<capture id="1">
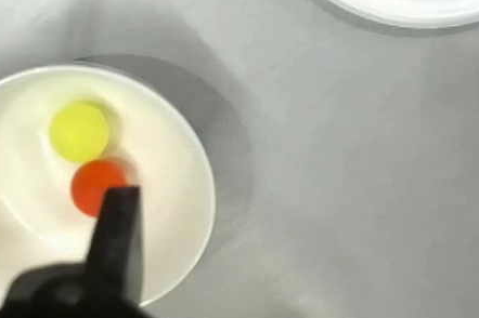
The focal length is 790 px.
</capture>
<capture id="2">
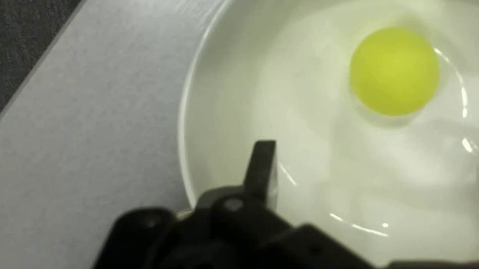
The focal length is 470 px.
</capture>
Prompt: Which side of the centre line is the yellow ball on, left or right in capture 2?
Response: right

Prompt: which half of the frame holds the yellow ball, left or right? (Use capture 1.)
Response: left

